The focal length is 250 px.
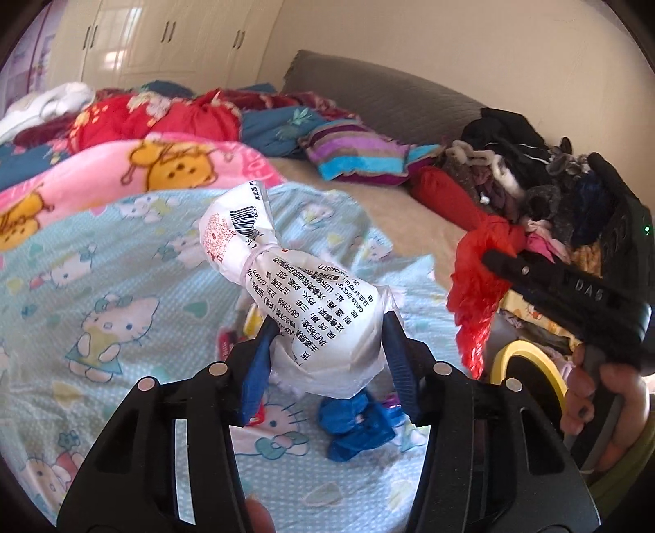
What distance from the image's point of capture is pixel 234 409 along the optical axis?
6.1 centimetres

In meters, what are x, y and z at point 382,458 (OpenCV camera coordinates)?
(0.051, 0.184, 0.178)

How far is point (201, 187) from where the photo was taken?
44.9cm

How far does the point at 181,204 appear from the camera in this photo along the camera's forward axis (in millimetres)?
392

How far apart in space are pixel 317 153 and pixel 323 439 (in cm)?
70.6

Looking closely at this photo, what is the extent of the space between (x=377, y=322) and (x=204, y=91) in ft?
9.591

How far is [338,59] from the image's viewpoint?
1.565m

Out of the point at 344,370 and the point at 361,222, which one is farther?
the point at 361,222

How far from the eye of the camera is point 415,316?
13.80 inches

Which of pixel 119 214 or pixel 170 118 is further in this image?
pixel 170 118

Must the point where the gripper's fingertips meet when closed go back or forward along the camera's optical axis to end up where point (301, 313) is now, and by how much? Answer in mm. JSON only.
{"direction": "back", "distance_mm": 25}

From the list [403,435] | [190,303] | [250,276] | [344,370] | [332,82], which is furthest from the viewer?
[332,82]

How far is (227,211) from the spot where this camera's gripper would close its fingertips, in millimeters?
95

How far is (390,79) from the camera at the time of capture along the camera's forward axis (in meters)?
1.369

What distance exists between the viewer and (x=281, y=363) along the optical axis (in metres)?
0.106

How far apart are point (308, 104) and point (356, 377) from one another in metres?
1.405

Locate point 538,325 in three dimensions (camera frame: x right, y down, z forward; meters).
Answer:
(0.812, 0.246, 0.688)

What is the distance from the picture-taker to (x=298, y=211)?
46.8 centimetres

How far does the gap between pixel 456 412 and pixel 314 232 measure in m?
0.405

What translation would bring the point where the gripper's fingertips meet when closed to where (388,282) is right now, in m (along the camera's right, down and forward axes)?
(0.096, -0.001, 0.257)

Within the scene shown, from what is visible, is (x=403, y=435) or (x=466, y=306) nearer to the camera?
(x=466, y=306)

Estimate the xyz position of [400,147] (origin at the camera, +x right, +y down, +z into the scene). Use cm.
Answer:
(29.2, -45.5, 90.9)

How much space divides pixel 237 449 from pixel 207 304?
0.167 meters

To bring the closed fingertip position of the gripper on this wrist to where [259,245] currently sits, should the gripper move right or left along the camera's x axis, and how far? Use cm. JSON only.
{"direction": "left", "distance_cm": 3.8}

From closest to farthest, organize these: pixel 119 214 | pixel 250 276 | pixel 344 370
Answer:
pixel 344 370, pixel 250 276, pixel 119 214

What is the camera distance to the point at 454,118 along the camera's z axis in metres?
1.204

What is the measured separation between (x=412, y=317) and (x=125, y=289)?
1.271ft
